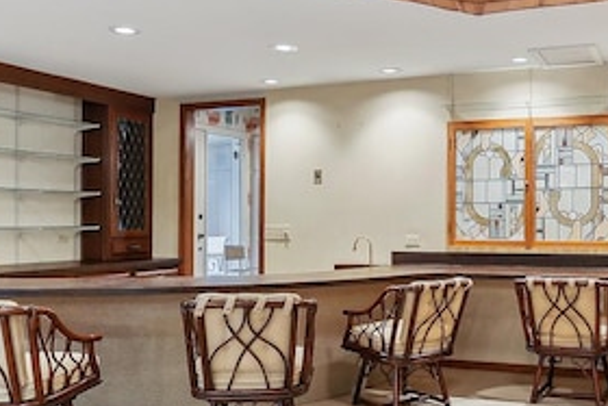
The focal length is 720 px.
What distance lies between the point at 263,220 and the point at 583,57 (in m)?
3.09

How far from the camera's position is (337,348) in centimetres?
460

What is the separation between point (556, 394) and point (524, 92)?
2330 mm

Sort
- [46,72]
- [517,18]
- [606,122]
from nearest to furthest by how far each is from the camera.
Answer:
1. [517,18]
2. [606,122]
3. [46,72]

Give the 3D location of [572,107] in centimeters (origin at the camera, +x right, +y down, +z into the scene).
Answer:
(204, -73, 522)

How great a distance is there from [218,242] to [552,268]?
3767mm

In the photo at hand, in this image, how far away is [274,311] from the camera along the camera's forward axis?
3.27 m

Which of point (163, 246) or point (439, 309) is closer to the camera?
point (439, 309)

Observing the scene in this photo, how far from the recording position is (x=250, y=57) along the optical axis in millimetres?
5250

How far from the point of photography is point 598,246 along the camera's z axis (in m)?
5.08

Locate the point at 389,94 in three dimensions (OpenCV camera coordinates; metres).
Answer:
(0.73, -0.90, 5.95)

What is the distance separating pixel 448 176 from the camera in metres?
5.67

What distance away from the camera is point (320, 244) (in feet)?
20.5

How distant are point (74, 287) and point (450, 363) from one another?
2.97m

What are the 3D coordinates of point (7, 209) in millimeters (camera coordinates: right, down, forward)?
(-2289, 62, 6130)

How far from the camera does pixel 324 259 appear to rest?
6.24 metres

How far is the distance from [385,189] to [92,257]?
2728 mm

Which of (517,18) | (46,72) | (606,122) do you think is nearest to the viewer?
(517,18)

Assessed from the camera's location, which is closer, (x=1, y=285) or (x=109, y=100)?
(x=1, y=285)

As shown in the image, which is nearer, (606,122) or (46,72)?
(606,122)

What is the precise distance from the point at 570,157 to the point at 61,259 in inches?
172

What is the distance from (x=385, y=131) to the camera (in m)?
5.97

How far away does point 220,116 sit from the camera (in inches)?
295
